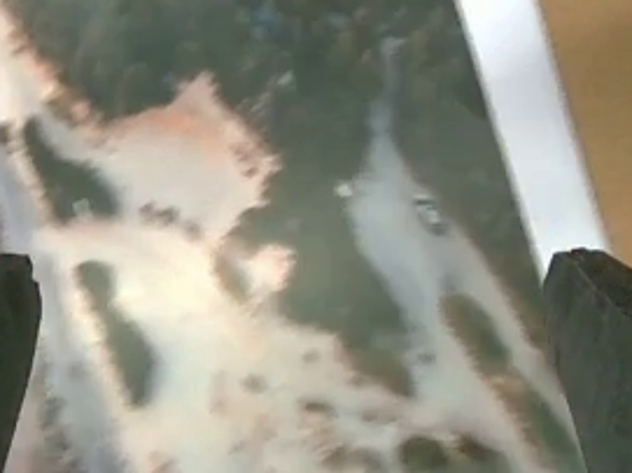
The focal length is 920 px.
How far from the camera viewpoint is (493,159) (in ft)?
0.690

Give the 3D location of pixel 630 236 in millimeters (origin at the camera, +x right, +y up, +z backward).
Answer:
(67, 0, -194)

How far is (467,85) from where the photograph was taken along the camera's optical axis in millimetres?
204

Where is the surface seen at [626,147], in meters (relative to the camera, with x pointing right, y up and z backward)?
(0.063, 0.018, -0.185)

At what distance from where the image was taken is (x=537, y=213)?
210 millimetres

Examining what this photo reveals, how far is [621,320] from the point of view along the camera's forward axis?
0.115 meters

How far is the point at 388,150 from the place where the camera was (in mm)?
228

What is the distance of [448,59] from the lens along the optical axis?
0.669ft

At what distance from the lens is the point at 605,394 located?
0.408ft

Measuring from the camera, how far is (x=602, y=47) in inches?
6.98

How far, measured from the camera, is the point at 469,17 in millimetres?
195

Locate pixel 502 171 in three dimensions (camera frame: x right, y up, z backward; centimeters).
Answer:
(4.3, 1.5, -21.0)
